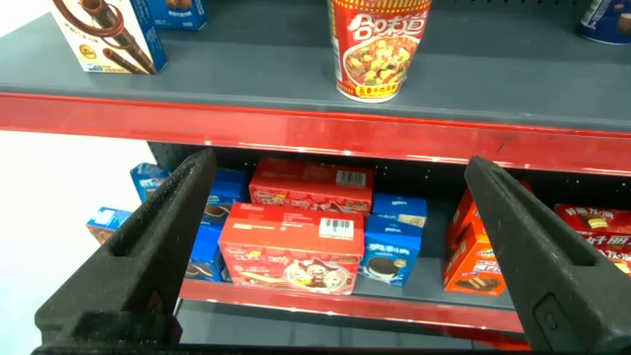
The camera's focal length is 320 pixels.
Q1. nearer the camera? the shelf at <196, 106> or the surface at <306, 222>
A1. shelf at <196, 106>

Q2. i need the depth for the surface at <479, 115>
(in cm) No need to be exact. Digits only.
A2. 31

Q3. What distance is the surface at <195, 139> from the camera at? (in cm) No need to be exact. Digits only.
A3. 35

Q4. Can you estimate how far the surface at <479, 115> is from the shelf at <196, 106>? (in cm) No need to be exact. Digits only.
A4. 28

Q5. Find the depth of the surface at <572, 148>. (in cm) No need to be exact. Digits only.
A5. 30

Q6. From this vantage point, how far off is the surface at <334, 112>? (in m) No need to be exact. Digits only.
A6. 0.32

